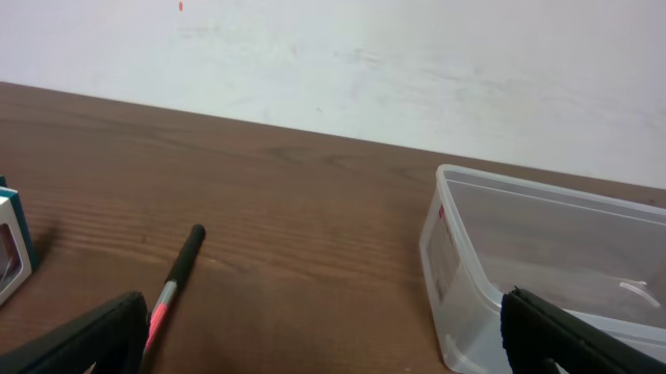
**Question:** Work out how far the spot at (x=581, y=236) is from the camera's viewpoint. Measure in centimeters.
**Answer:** It's roughly 38.6 cm from the lens.

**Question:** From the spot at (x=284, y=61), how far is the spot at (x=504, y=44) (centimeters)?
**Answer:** Straight line: 35.3 cm.

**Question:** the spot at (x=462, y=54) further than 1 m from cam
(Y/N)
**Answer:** N

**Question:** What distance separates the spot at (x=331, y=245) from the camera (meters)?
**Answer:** 0.369 m or so.

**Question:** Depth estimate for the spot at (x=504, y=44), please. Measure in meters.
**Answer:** Looks like 0.536 m.

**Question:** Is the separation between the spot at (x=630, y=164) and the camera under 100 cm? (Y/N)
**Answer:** Y

